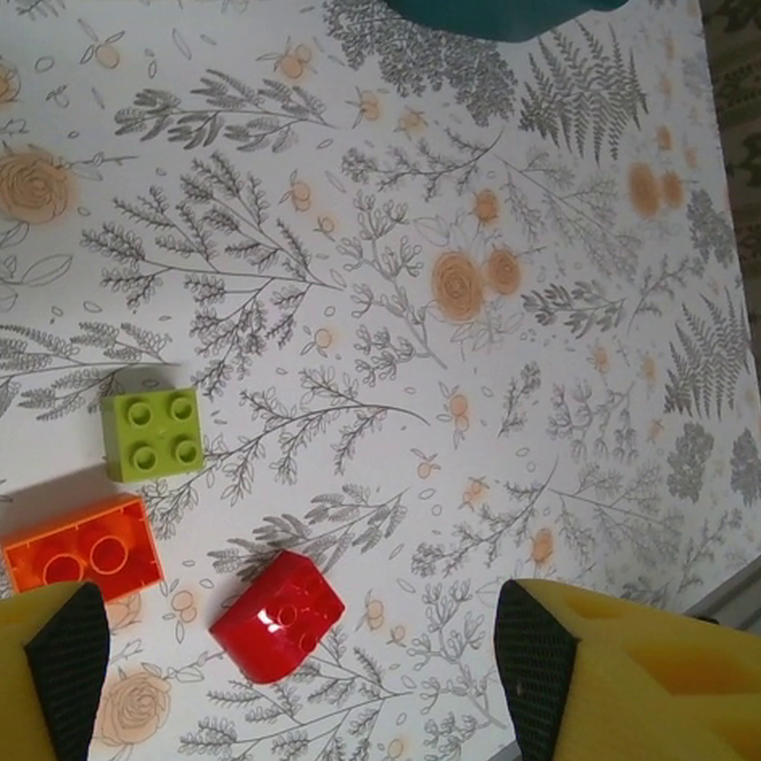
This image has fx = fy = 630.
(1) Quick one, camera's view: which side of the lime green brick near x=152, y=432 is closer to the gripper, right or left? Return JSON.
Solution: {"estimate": "right"}
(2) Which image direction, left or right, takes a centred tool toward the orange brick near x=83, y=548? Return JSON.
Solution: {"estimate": "left"}
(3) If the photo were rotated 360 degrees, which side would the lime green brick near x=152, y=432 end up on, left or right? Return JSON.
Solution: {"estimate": "left"}
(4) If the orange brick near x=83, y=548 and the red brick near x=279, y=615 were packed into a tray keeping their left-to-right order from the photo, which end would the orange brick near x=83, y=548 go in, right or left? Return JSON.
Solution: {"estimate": "left"}
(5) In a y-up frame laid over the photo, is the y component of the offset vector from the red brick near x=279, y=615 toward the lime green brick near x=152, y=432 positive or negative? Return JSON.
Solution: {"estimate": "positive"}
